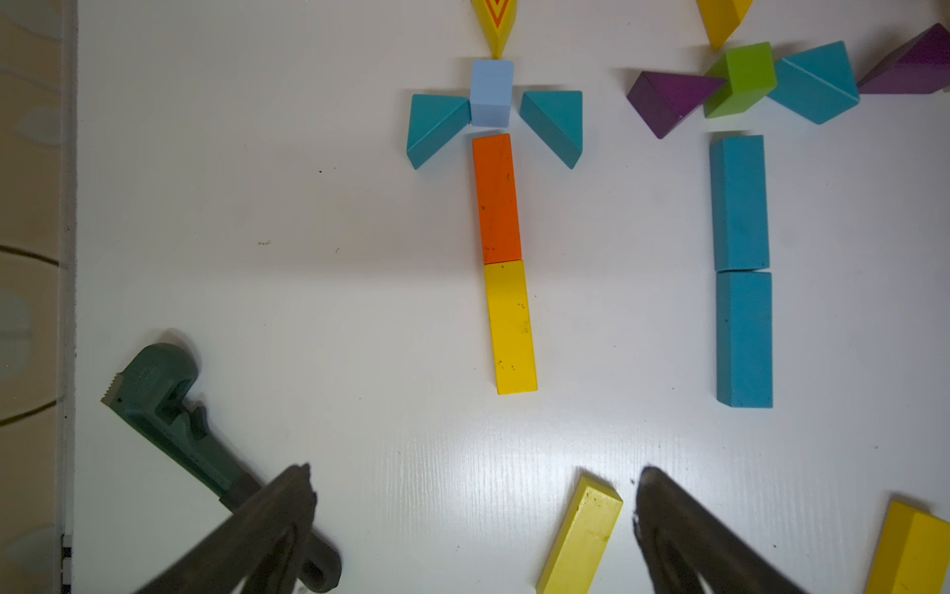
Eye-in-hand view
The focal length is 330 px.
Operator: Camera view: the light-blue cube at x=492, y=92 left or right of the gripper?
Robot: Right
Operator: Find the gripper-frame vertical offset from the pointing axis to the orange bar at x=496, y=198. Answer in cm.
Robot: Up 3.8 centimeters
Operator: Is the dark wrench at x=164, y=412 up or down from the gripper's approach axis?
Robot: Down
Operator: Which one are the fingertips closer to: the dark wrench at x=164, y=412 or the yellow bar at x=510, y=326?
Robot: The yellow bar
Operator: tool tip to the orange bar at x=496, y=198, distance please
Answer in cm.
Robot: About 19.3 centimeters
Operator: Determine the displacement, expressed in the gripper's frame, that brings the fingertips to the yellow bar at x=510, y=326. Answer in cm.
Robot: Right 2.7 centimeters; down 4.0 centimeters; forward 14.5 centimeters
